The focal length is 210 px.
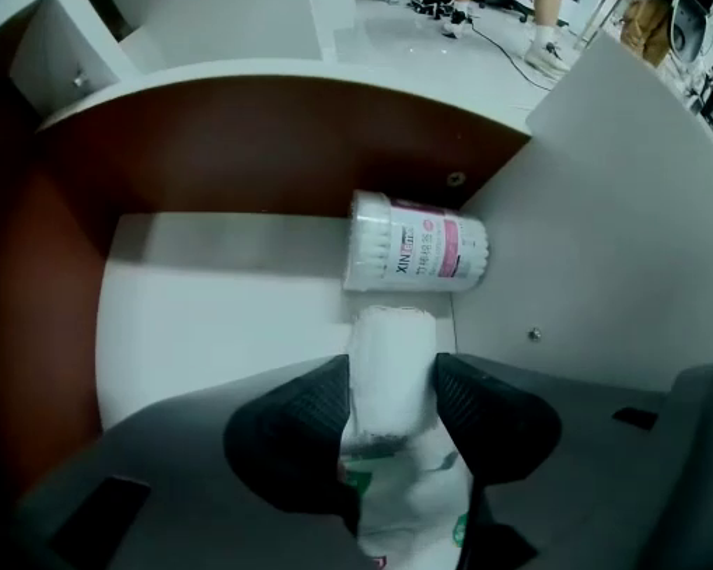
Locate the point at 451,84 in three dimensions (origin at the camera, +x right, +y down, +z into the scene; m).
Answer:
(0.359, -0.797, 0.560)

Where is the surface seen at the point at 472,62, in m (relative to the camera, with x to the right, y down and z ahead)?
(0.527, -1.064, 0.577)

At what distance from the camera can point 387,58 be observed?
0.641m

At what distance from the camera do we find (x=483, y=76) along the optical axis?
0.551 meters

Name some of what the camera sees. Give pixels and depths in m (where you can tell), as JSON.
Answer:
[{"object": "open drawer", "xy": [209, 318], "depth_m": 0.187}, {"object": "pink label", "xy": [418, 241]}, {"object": "white packet", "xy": [398, 458]}]

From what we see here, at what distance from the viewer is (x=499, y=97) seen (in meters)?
0.520

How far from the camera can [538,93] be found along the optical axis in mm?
498

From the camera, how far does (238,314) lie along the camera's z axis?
0.190 metres

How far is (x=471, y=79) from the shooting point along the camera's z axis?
1.821 ft

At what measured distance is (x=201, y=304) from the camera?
187 millimetres

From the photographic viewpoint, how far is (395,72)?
0.609m
